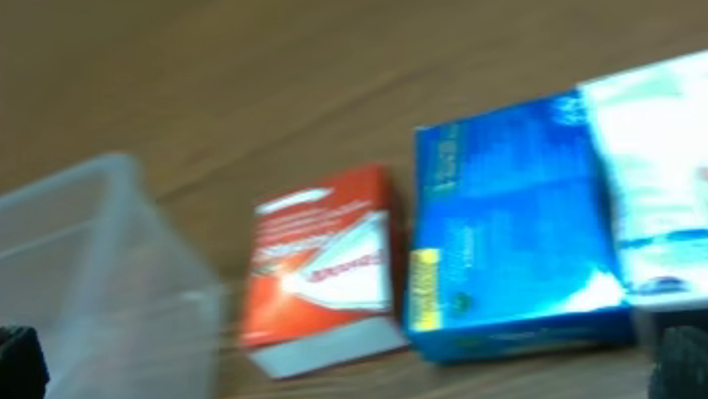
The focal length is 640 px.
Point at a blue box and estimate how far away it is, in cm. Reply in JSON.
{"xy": [517, 291], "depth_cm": 22.7}
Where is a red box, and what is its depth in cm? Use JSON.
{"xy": [320, 320], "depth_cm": 25.9}
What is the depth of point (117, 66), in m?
0.637
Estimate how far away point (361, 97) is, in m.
0.411
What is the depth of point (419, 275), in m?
0.250
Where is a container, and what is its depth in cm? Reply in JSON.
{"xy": [62, 259], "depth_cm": 35.9}
